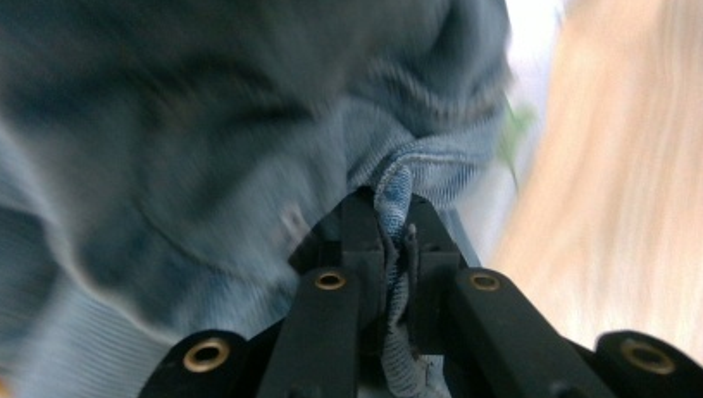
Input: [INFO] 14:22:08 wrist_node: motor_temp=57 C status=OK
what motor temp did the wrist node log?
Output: 57 C
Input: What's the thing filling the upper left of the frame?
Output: It's a crumpled piece of blue denim, probably a garment.
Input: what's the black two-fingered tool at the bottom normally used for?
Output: gripping and picking up objects
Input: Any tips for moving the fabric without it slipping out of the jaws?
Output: Keep a firm pinch on the gathered fold and lift slowly so the loose cloth can hang freely.
Input: What is the distance between the camera and the spot at pixel (278, 309), in centimeters? Round it.
Output: 10
